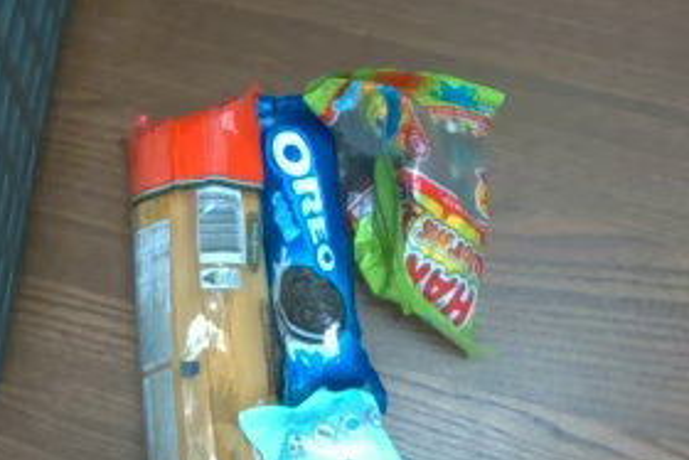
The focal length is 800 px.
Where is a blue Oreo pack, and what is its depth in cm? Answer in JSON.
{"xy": [306, 237], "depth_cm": 44.9}
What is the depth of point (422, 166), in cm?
42.3
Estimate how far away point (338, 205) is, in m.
0.47
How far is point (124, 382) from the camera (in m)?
0.46
